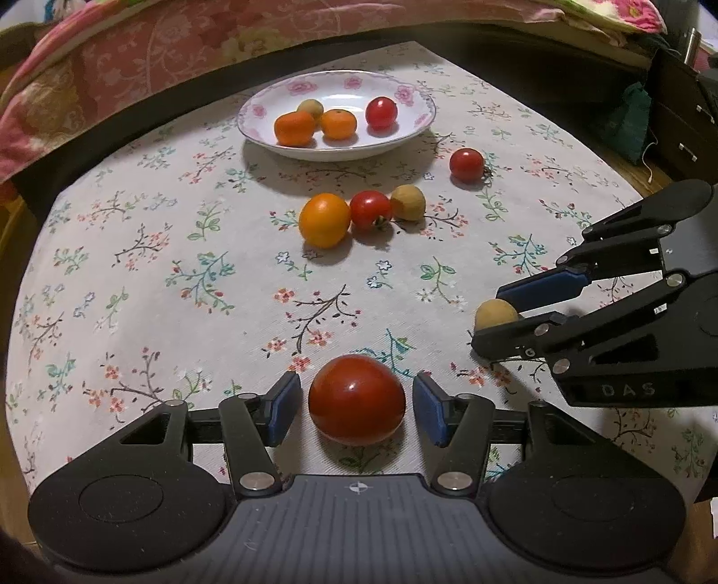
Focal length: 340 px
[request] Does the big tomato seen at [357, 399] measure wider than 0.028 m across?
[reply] Yep
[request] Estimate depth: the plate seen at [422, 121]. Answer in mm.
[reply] 266 mm
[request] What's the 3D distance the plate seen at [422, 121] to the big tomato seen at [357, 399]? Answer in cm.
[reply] 25 cm
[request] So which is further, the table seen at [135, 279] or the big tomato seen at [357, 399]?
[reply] The table
